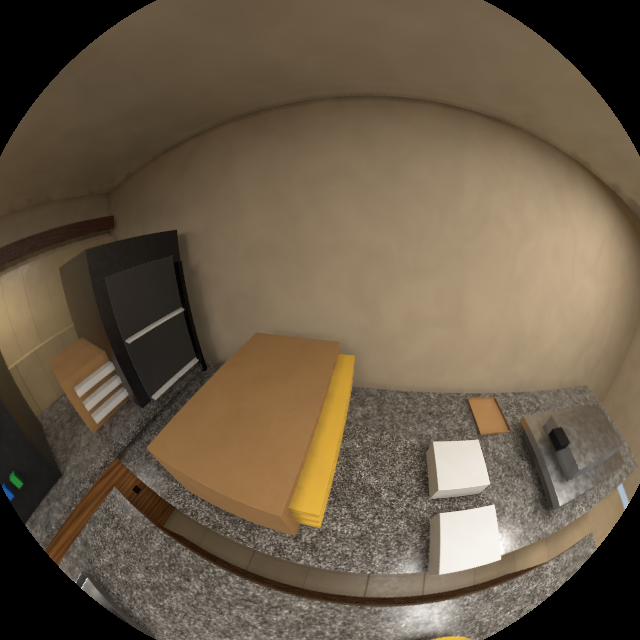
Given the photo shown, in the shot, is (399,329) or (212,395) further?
(399,329)

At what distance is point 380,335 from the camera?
1.497m

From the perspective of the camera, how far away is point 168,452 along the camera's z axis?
0.572m

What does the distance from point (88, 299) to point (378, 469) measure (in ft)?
6.659

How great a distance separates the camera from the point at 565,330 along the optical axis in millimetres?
1028

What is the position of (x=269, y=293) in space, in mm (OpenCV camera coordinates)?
(-374, -196, 1566)

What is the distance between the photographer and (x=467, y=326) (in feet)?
4.279

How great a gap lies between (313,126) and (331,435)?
1.725 m

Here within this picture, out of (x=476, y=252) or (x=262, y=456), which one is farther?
(x=476, y=252)

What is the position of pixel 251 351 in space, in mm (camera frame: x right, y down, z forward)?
(-415, 191, 1260)

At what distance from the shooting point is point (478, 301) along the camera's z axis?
121.5 centimetres

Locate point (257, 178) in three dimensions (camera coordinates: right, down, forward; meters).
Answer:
(-0.430, -0.972, 1.227)

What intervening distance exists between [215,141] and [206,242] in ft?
2.799

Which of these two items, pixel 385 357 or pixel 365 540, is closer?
pixel 365 540

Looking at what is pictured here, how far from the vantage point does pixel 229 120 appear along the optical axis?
104.5 centimetres

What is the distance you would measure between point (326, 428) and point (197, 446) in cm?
52.5

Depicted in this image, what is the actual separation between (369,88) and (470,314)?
164.0 centimetres

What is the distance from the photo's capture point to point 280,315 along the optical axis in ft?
5.317

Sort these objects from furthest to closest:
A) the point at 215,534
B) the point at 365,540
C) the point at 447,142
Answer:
the point at 215,534 → the point at 447,142 → the point at 365,540

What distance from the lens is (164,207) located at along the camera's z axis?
1.459 metres

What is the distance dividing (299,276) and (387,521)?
1.532 metres

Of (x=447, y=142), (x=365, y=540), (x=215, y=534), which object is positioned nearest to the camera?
(x=365, y=540)

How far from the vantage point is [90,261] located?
0.702m
